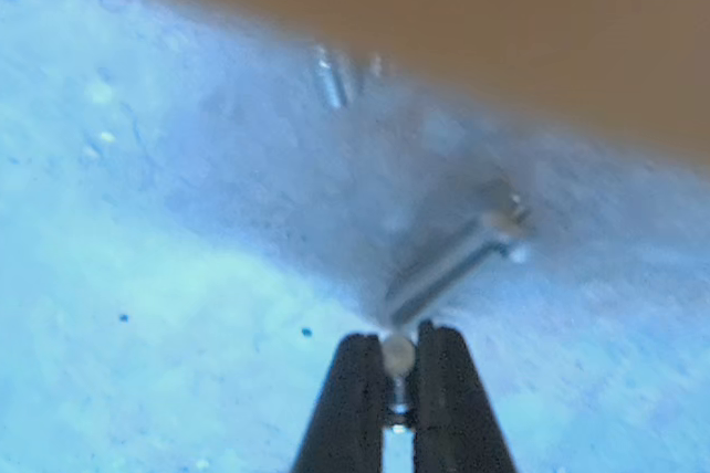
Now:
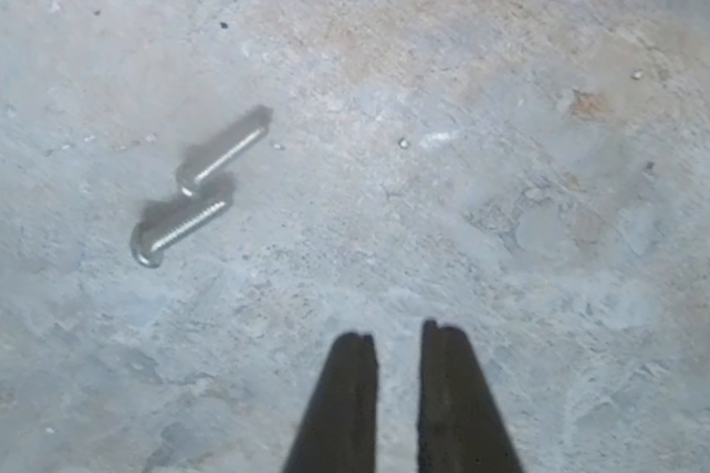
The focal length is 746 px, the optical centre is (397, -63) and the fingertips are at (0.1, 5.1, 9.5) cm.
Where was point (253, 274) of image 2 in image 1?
out of view
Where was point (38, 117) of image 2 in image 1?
[46, 439]
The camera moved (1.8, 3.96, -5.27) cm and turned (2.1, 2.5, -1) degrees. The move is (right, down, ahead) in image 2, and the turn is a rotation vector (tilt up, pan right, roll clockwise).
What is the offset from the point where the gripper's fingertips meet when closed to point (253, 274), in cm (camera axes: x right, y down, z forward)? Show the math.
Same point in image 1: out of view, so can't triangulate
Depth ≈ 17.7 cm
Right of the camera ≈ -3.4 cm
Down from the camera ≈ 7.4 cm
Offset = (right, down, depth) - fingertips = (-3.4, 7.4, 17.7) - (0.1, 5.1, 9.5) = (-3.5, 2.3, 8.2) cm
Would the fingertips close on that exact spot? no
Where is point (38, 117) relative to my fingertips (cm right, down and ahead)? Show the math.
Same point in image 1: (46, 439)
Lens distortion: small
Without the rotation = (46, 439) rotated by (-2.1, -2.5, 1) degrees = (-14, 485)
Parallax in y = 485 - 117 = 368 px
Pixels from centre = 485 - (-63) = 548 px
Depth = (focal length * move down - pixels from centre * move ahead) / parallax = (746 * 3.96 - 548 * (-5.27)) / 368 = (2954.16 - (-2887.96)) / 368 = 5842.12 / 368 = 15.9 cm
Right of the camera ≈ -7.7 cm
Down from the camera ≈ 3.6 cm
Offset = (right, down, depth) - fingertips = (-7.7, 3.6, 15.9) - (0.1, 5.1, 9.5) = (-7.8, -1.5, 6.4) cm
Would the fingertips close on that exact spot? no
